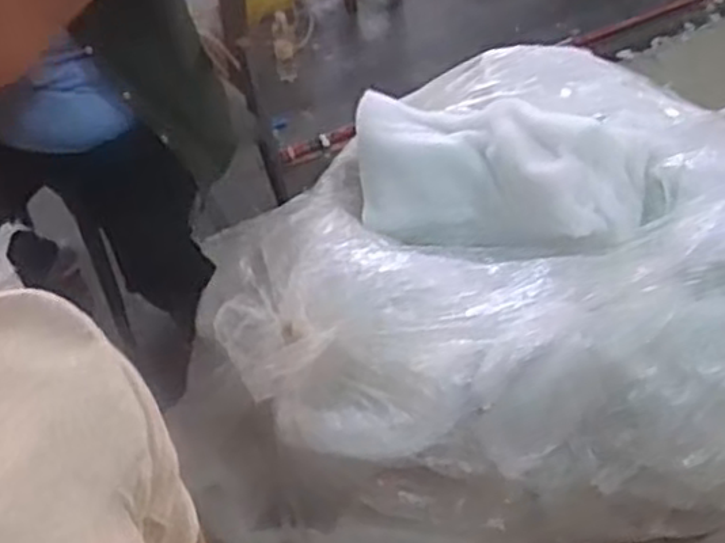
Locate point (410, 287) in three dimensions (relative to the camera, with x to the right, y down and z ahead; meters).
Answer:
(0.074, 0.026, 1.232)

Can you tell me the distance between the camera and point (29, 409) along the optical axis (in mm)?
620

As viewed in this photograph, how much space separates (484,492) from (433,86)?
38.53 inches

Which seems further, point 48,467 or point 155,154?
point 155,154

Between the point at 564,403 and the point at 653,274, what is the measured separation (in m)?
0.239

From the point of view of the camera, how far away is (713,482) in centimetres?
116.1

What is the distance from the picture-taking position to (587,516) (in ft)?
4.165

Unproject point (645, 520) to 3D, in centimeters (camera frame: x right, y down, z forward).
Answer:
(45.5, 39.9, 129.4)

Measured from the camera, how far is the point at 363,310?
3.990 ft

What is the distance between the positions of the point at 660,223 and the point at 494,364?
1.343 feet

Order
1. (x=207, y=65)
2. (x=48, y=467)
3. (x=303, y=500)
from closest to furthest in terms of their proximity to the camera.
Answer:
1. (x=48, y=467)
2. (x=303, y=500)
3. (x=207, y=65)

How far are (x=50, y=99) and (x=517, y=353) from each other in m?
0.930

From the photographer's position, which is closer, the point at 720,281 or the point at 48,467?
the point at 48,467

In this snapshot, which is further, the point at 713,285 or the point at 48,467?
the point at 713,285

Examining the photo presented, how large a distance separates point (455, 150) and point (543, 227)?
0.243 m

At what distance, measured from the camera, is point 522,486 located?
119.1 centimetres

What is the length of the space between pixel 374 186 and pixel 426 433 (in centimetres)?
61.3

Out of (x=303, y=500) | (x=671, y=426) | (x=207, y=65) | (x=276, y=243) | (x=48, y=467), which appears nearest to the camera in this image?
(x=48, y=467)

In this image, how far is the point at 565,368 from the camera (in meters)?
1.179

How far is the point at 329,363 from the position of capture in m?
1.250

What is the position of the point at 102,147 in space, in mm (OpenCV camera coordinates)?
(-458, -215, 1634)

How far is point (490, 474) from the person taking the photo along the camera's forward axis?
46.39 inches

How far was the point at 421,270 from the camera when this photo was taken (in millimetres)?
1263
